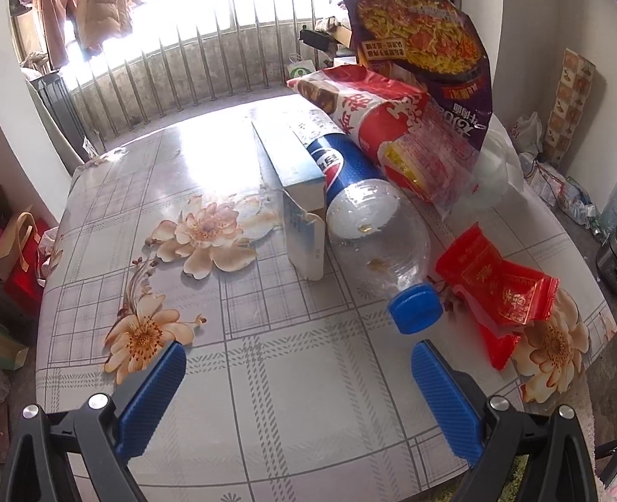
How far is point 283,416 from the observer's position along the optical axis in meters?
0.14

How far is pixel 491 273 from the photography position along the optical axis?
18.5 cm

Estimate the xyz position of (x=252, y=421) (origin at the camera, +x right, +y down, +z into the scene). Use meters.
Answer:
(-0.033, 0.103, 0.144)

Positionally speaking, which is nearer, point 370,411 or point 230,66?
point 370,411

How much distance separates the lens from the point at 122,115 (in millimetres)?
1620

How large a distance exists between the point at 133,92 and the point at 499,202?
2.29 m

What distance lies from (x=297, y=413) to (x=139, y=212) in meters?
0.31

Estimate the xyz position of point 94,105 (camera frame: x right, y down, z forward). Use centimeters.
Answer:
(-160.3, -114.6, 143.5)

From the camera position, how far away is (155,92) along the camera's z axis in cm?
163.5

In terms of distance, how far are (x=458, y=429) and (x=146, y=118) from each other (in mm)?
2384

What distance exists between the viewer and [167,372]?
0.280ft

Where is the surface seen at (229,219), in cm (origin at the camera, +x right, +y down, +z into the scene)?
(-8.2, -3.4, 28.0)

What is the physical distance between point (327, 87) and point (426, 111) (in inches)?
3.78

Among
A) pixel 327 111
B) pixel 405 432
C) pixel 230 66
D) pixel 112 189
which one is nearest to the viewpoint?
pixel 405 432

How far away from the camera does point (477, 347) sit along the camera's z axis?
159mm

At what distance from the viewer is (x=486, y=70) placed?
0.15 metres

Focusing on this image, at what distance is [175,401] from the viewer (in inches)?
6.04

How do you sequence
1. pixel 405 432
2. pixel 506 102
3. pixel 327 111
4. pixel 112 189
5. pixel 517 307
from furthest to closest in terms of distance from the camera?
1. pixel 506 102
2. pixel 112 189
3. pixel 327 111
4. pixel 517 307
5. pixel 405 432

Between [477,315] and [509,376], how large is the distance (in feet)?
0.17

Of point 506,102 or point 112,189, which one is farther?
point 506,102

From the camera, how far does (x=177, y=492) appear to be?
10.8 cm

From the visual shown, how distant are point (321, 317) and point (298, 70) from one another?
2.25 metres

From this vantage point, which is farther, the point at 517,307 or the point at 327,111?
the point at 327,111
